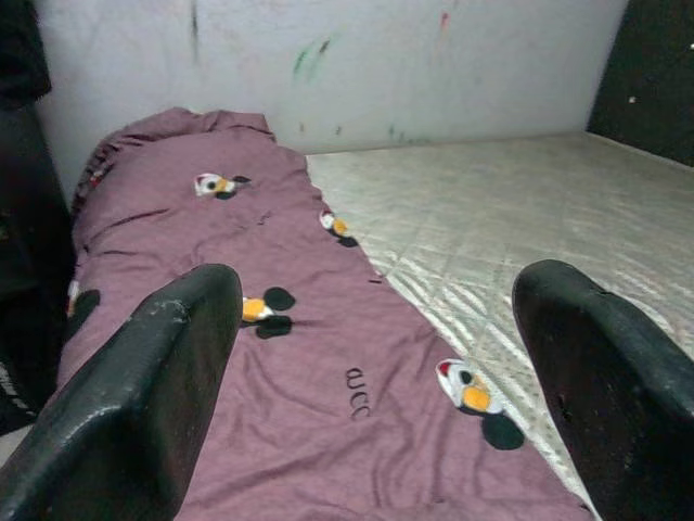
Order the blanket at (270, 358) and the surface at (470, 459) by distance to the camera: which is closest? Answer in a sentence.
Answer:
Comparing the blanket at (270, 358) and the surface at (470, 459), the smaller distance from the camera belongs to the surface at (470, 459).
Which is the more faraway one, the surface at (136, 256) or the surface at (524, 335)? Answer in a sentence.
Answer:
Between the surface at (136, 256) and the surface at (524, 335), the greater distance from the camera belongs to the surface at (136, 256).
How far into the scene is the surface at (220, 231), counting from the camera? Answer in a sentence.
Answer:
The surface at (220, 231) has a depth from the camera of 0.843 m.
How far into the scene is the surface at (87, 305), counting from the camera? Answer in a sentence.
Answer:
The surface at (87, 305) has a depth from the camera of 0.676 m.
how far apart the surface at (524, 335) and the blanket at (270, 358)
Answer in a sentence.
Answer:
Taking depth into account, the surface at (524, 335) and the blanket at (270, 358) are 0.514 m apart.
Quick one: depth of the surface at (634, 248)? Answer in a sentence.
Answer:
From the viewpoint of this photo, the surface at (634, 248) is 0.922 m away.
